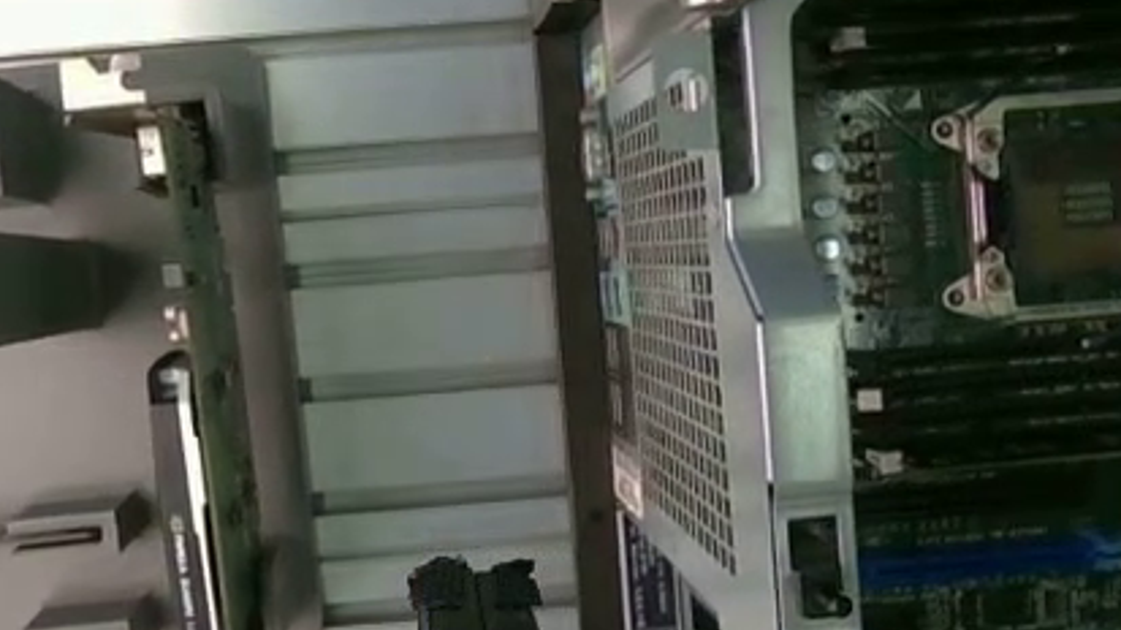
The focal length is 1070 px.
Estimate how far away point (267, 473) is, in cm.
36.6
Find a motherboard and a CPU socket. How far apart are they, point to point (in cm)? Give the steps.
Motherboard: at (1043, 115), depth ≈ 35.4 cm
CPU socket: at (1089, 183), depth ≈ 35.4 cm
Offset in the image plane ≈ 2.8 cm
Depth offset = 35.4 - 35.4 = 0.0 cm
Straight-line distance = √(offset in the image plane² + depth offset²) = √(2.8² + 0.0²) = 2.8 cm
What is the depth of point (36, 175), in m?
0.348
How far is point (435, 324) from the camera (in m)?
0.373
